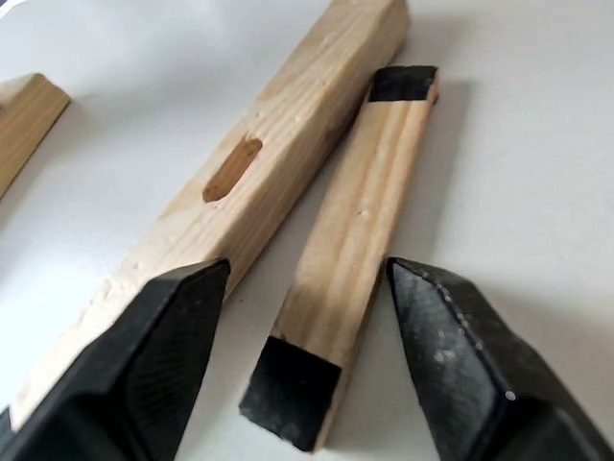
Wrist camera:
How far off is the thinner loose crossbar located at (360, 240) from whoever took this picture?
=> 9 cm
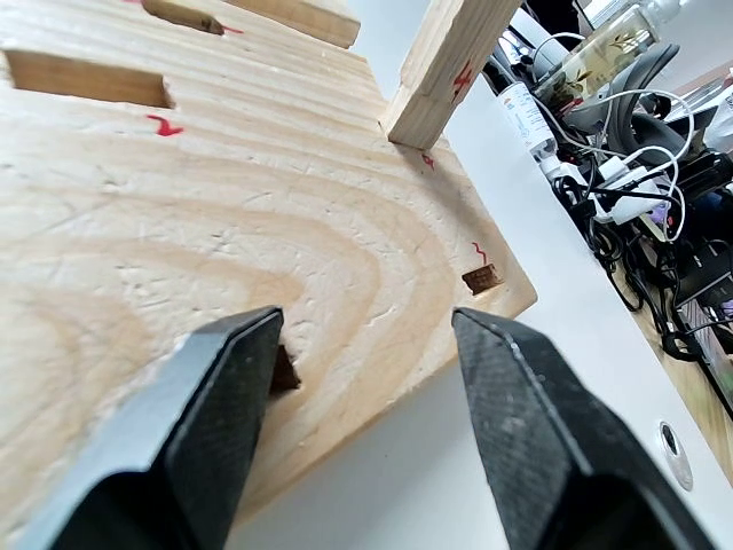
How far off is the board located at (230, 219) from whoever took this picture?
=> 11 cm
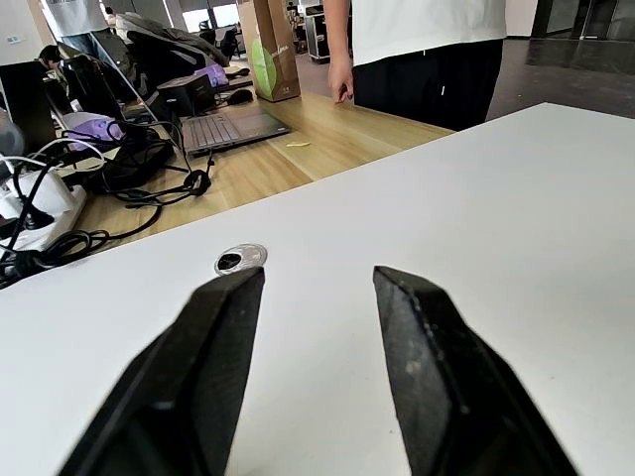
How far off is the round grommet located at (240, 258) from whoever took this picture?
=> 35 cm
